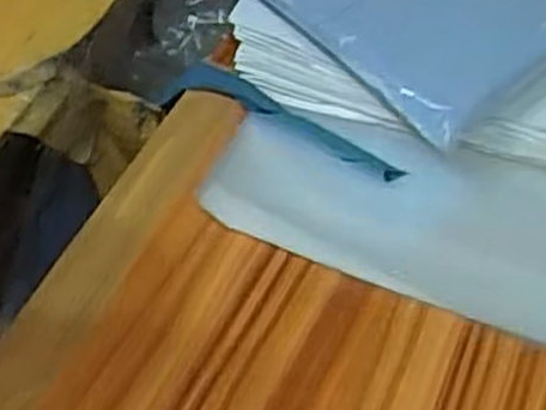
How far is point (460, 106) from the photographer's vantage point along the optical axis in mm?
434

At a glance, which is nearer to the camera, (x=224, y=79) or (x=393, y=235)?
(x=393, y=235)

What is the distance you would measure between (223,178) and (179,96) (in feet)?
0.223

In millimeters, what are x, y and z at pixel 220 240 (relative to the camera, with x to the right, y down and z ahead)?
(-23, 15, 405)

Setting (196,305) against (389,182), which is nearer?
(196,305)

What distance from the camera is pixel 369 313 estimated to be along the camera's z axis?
39.1cm

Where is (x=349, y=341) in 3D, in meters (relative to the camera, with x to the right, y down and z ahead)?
(0.030, 0.055, 0.382)

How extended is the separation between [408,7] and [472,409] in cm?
18.6

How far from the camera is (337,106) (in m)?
0.450

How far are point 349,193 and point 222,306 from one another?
0.078m

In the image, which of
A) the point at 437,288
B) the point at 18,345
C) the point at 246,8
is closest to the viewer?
the point at 18,345

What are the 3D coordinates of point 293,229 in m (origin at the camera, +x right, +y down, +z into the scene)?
(0.009, 0.011, 0.408)

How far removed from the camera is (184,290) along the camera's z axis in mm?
390

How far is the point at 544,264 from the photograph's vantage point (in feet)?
1.376

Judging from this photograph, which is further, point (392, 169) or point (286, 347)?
point (392, 169)

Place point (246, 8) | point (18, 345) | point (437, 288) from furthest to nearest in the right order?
point (246, 8) > point (437, 288) > point (18, 345)

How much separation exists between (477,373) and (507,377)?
12 mm

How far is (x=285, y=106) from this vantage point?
455mm

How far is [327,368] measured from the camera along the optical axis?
374 mm

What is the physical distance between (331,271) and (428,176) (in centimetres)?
6.9

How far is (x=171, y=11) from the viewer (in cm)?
55.2

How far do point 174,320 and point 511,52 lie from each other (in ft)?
0.633

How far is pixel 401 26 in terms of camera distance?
43.6 cm
